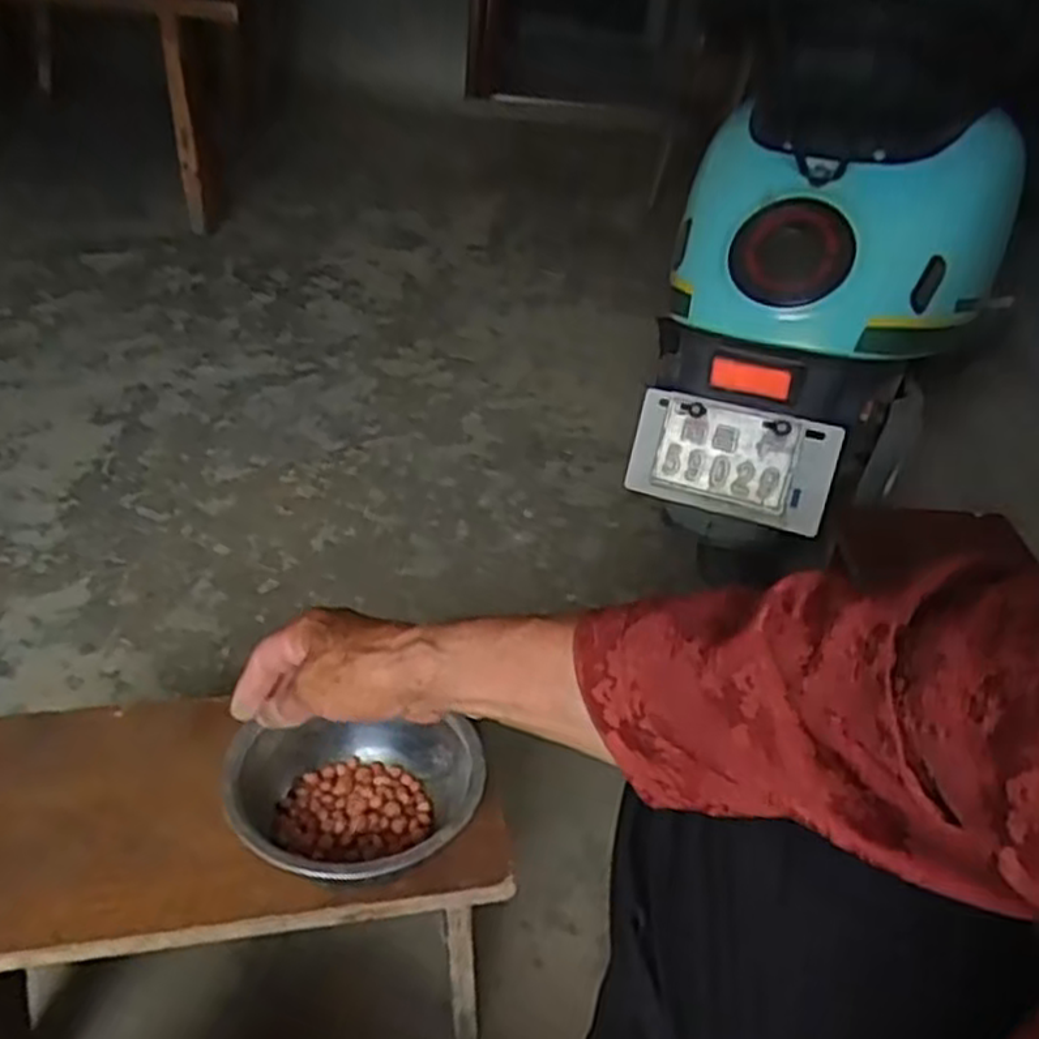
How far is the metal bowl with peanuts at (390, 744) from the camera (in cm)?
60.1
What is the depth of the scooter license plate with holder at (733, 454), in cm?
96.4
